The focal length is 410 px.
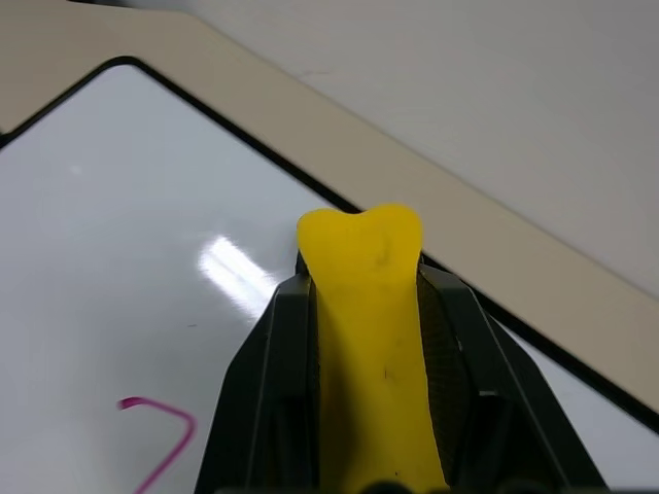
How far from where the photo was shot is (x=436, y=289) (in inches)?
3.29

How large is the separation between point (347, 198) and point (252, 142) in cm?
3.7

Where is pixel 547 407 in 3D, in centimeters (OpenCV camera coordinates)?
(3.4, 2.5, 6.2)

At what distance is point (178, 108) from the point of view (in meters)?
0.137

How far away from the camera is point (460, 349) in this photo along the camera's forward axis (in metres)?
0.067

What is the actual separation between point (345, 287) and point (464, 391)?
39 mm

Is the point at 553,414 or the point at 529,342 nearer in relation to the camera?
the point at 553,414

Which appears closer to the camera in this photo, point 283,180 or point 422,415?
point 422,415

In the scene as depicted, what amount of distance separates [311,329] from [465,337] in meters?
0.027

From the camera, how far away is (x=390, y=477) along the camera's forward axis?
0.081m

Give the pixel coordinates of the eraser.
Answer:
(362, 300)

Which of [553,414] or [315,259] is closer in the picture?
[553,414]

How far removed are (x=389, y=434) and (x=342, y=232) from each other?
0.157 ft

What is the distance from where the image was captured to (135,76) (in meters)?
0.142

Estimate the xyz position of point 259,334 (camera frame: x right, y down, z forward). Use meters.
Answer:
(-0.012, 0.016, 0.075)

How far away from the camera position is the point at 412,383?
8.8 cm

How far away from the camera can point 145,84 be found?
14.1 cm

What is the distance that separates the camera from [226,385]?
0.065 m
